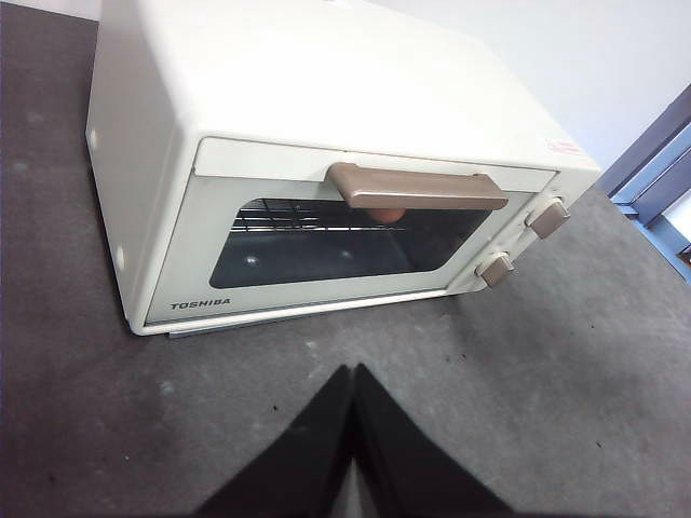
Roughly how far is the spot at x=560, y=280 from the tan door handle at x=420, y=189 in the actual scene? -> The Euclidean distance from the spot at x=560, y=280 to the tan door handle at x=420, y=189 measures 48.2 centimetres.
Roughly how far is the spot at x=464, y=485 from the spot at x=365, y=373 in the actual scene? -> The Euclidean distance from the spot at x=464, y=485 to the spot at x=365, y=373 measures 4.1 centimetres.
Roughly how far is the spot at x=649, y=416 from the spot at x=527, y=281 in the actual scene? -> The Euclidean distance from the spot at x=649, y=416 to the spot at x=527, y=281 measures 20.8 centimetres.
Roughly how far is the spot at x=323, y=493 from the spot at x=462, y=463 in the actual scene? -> The Euclidean distance from the spot at x=323, y=493 to the spot at x=462, y=463 measures 37.3 centimetres.
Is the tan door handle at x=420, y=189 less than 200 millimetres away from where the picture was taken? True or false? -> False
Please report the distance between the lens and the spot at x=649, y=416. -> The distance from the camera to the spot at x=649, y=416 is 57.9 centimetres.
